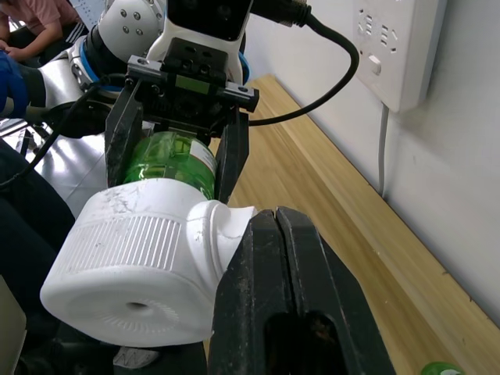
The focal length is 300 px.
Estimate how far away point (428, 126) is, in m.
0.296
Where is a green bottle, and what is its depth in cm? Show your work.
Pixel: (162, 148)
Endpoints: (132, 154), (215, 170)
Size in the image = √((215 − 132)² + (170 − 154)²) = 85 px
Real size ≈ 4.1 cm
Depth = focal length × real size ÷ size in the image = 300 × 4.1 ÷ 85 = 14.5 cm
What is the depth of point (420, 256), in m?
0.380
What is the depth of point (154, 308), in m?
0.096
